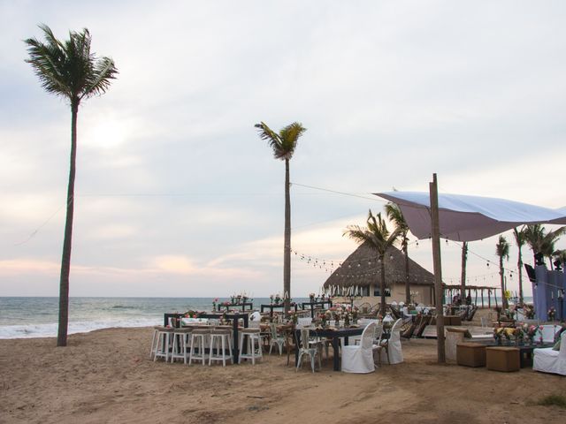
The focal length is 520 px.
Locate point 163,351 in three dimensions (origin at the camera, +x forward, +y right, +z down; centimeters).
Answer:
(1028, -237, 275)

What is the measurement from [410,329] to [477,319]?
12744 mm

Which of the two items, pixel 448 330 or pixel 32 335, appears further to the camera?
pixel 32 335

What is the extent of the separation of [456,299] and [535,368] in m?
21.0

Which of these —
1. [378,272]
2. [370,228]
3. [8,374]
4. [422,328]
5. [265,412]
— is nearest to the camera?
[265,412]

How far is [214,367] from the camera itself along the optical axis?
913cm

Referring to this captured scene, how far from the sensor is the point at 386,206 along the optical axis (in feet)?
76.3

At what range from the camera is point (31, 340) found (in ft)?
46.4

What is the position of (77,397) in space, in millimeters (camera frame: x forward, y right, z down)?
(6895, -2723, 2454)

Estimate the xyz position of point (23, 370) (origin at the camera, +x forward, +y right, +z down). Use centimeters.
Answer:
(902, -450, 275)

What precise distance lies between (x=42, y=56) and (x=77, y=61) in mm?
771

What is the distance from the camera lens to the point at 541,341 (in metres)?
9.16

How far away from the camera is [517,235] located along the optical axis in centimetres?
3222

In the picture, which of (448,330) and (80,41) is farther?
(80,41)

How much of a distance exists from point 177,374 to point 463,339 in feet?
16.3

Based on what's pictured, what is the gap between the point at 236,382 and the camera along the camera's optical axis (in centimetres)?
768

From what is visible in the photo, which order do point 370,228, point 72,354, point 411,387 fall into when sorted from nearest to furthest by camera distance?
1. point 411,387
2. point 72,354
3. point 370,228

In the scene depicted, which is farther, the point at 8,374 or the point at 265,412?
the point at 8,374

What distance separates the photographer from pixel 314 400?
631cm

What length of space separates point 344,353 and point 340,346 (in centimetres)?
54

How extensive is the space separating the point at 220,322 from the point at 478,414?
6580 millimetres

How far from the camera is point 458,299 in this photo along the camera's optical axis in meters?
28.5

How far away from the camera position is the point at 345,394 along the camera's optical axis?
661cm
